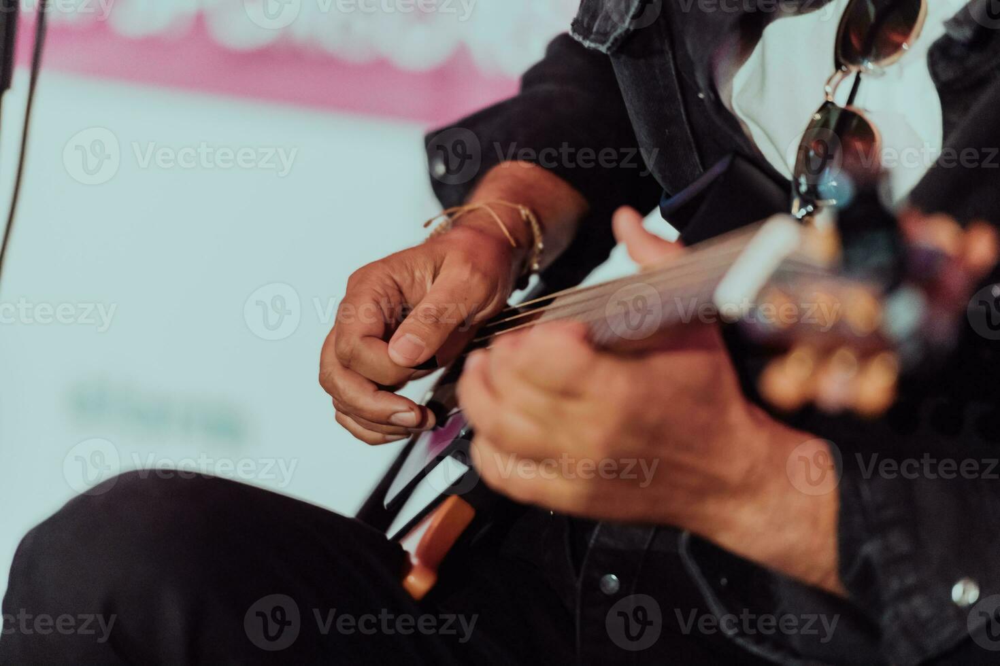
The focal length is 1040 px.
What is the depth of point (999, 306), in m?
0.503
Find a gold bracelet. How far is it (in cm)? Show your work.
Pixel: (487, 206)
Edges: (442, 211), (544, 242)
Size in the image = sqrt((544 - 442)^2 + (242 - 211)^2) = 107 px
Actual size: about 7.5 cm
Distance = focal length * actual size / size in the image = 1040 * 7.5 / 107 = 72.9 cm
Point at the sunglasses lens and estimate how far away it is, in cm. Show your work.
Pixel: (835, 155)
Edges: (815, 202), (854, 112)
Size in the image = sqrt((854 - 815)^2 + (202 - 112)^2) = 98 px
Actual size: about 5.2 cm
Distance = focal length * actual size / size in the image = 1040 * 5.2 / 98 = 55.2 cm
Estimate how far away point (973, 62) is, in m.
0.524
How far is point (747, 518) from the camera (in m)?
0.456
